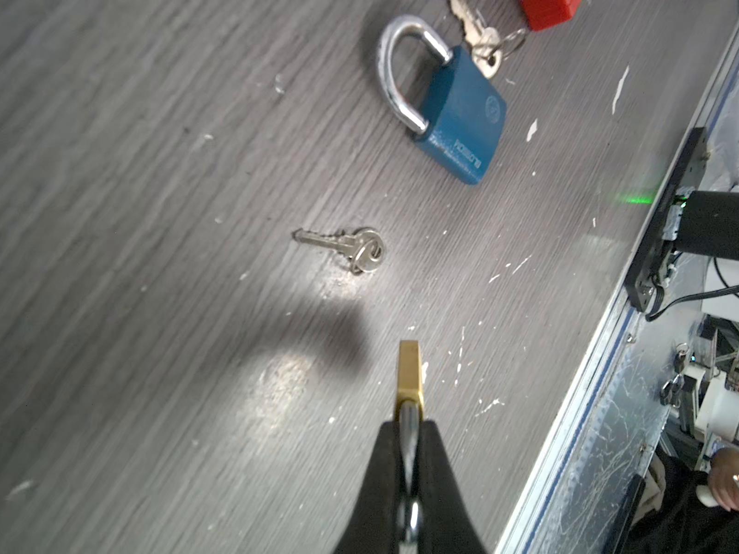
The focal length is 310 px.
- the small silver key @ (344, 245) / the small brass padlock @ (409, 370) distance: 48 mm
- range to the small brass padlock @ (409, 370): 101 mm
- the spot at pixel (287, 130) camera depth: 98 mm
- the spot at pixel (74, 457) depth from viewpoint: 93 mm
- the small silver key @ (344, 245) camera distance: 117 mm
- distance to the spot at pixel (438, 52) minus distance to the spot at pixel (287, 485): -21 mm
